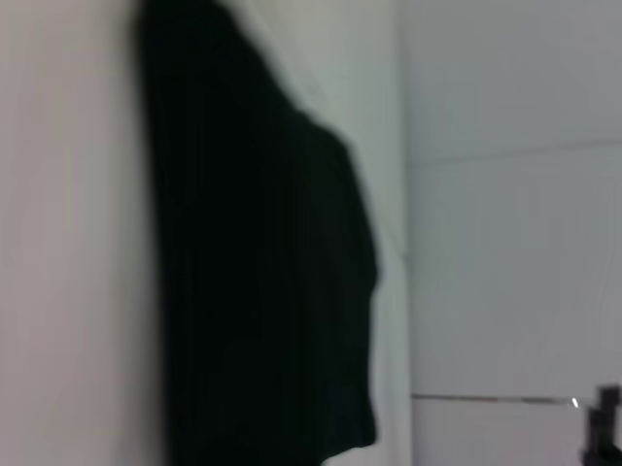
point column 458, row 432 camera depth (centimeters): 84.1
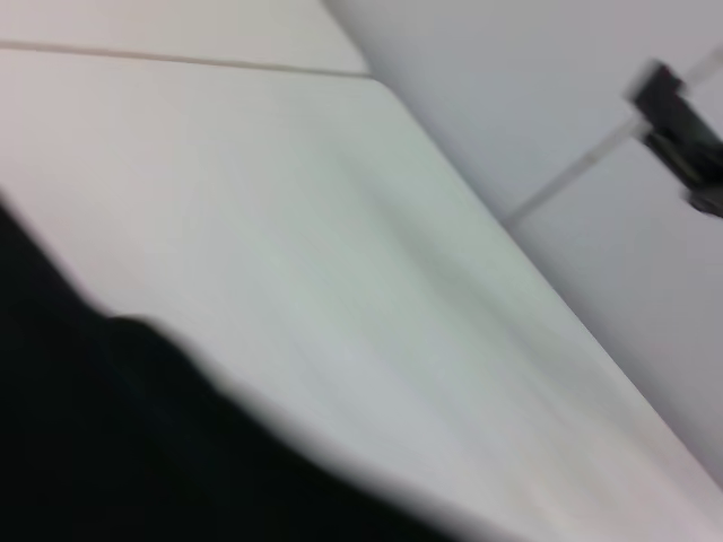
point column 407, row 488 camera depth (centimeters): 34.1
